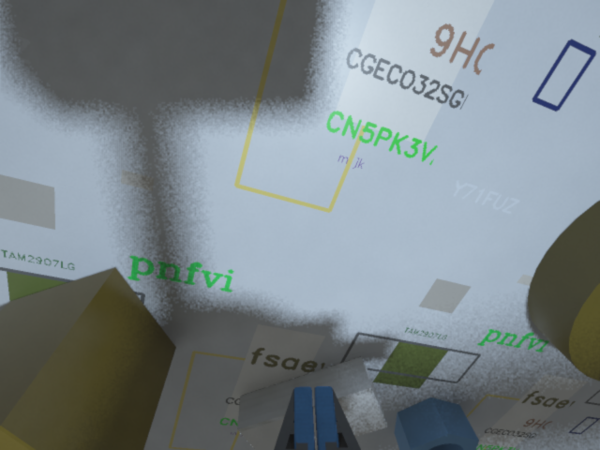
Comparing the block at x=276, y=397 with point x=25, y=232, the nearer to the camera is point x=25, y=232.
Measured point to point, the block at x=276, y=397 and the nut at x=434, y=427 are 89 millimetres apart.
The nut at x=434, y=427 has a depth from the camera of 171 millimetres.
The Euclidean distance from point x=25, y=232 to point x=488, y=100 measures 168 millimetres.
